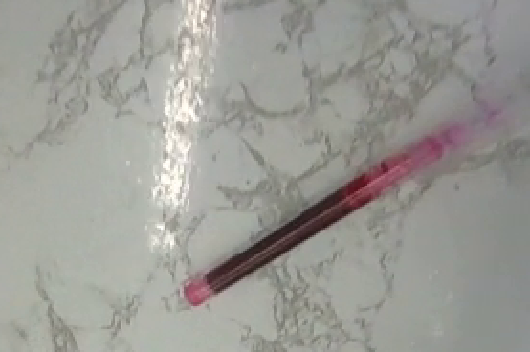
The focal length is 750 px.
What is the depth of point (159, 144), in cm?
27.9
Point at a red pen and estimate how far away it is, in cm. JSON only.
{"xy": [442, 142], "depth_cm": 24.4}
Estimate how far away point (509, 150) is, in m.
0.24
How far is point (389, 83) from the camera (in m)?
0.24
